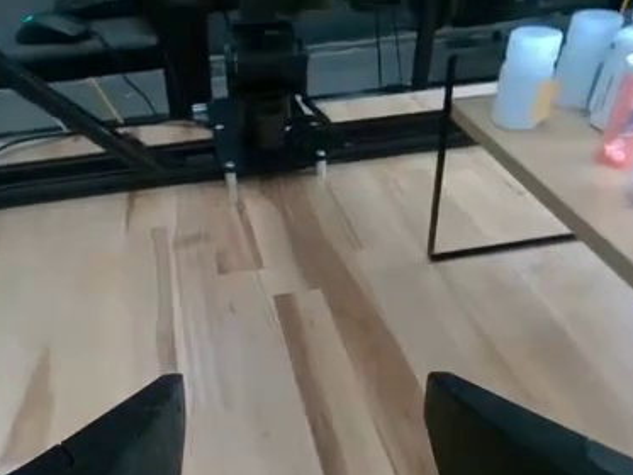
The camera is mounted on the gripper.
What's the image-vertical offset of the white cap near <532, 39> from the gripper's line in the wrist camera in m? Just the number. Use signs: + is up. Answer: +0.090
